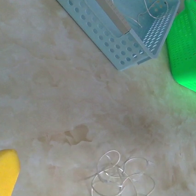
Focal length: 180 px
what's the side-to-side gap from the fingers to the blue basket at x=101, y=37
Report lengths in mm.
left by 13 mm
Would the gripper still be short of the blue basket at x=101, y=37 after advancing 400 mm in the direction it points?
no
